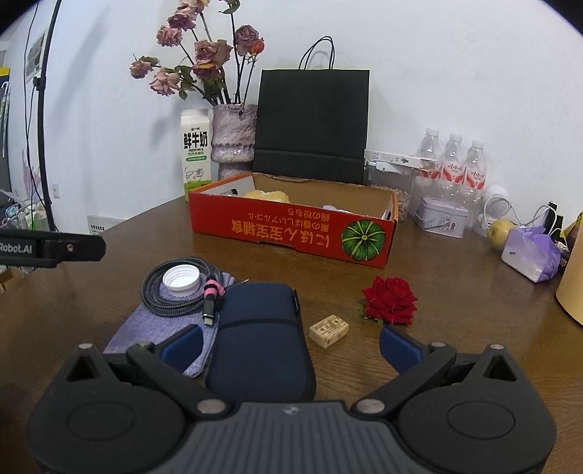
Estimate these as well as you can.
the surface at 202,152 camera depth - 595 mm.
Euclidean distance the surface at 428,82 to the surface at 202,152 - 587 mm.
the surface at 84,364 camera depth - 65 mm.
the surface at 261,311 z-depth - 218 mm.
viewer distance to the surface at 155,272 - 280 mm.
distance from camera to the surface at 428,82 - 491 mm.
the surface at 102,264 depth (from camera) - 331 mm.
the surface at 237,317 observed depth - 211 mm.
